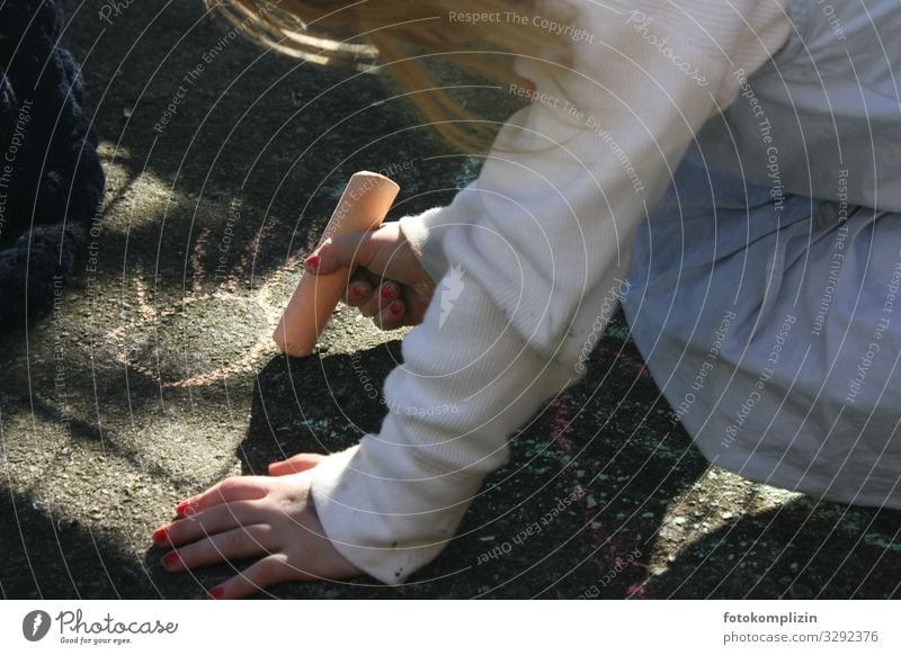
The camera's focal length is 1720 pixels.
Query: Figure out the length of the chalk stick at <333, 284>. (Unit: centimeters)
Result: Looks like 10.5 centimeters.
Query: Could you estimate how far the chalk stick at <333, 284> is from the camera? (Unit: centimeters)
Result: 90.5 centimeters from the camera.
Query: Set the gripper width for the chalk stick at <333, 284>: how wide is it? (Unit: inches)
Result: I'd put it at 0.9 inches.
